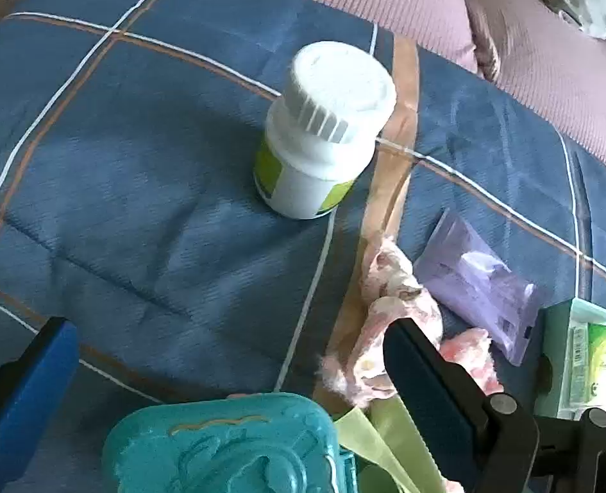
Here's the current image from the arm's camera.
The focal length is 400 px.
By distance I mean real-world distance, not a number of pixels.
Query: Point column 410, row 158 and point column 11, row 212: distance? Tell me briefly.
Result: Just about 26.5 cm.
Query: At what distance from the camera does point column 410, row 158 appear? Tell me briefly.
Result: Roughly 27.2 cm from the viewpoint.
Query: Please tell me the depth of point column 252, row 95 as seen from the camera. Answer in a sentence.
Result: The depth is 25.6 cm.
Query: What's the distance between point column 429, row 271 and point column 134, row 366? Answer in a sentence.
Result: My estimate is 18.0 cm.
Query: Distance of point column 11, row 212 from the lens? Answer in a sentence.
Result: I'd estimate 18.3 cm.
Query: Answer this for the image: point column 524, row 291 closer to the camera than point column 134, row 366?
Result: No.
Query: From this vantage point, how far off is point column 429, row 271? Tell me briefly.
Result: Roughly 24.1 cm.
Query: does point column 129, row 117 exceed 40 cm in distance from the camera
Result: No.
